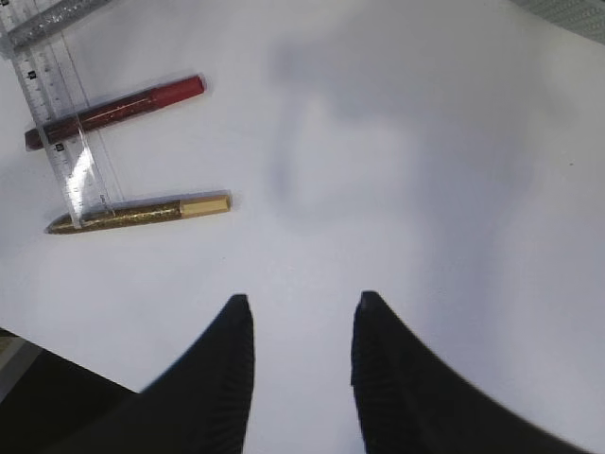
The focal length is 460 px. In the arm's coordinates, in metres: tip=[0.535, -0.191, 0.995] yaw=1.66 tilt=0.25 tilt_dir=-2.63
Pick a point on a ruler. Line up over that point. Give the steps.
Ruler: at (44, 68)
Spot straight below the gripper: (324, 187)
Error right in the image: about -0.191 m
Error up in the image: about 0.077 m
Image right, in the arm's axes = (cos(yaw), sin(yaw)) = (cos(1.66), sin(1.66)) = (-0.089, 0.996)
Image up, in the arm's axes = (-sin(yaw), cos(yaw)) = (-0.996, -0.089)
Move = error right * image right + error up * image up = -0.191 * (-0.089, 0.996) + 0.077 * (-0.996, -0.089) = (-0.060, -0.197) m
New position = tip + move = (0.535, -0.191) + (-0.060, -0.197) = (0.475, -0.388) m
Distance to move = sqrt((-0.060)^2 + (-0.197)^2) = 0.206 m
Lined up already (within 0.02 m)? 0.206 >= 0.02, so no
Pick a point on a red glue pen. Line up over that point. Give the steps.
Red glue pen: at (108, 113)
Spot straight below the gripper: (324, 187)
Error right in the image: about -0.144 m
Error up in the image: about 0.048 m
Image right, in the arm's axes = (cos(yaw), sin(yaw)) = (cos(1.66), sin(1.66)) = (-0.089, 0.996)
Image up, in the arm's axes = (-sin(yaw), cos(yaw)) = (-0.996, -0.089)
Move = error right * image right + error up * image up = -0.144 * (-0.089, 0.996) + 0.048 * (-0.996, -0.089) = (-0.035, -0.148) m
New position = tip + move = (0.535, -0.191) + (-0.035, -0.148) = (0.500, -0.339) m
Distance to move = sqrt((-0.035)^2 + (-0.148)^2) = 0.152 m
Lined up already (within 0.02 m)? 0.152 >= 0.02, so no
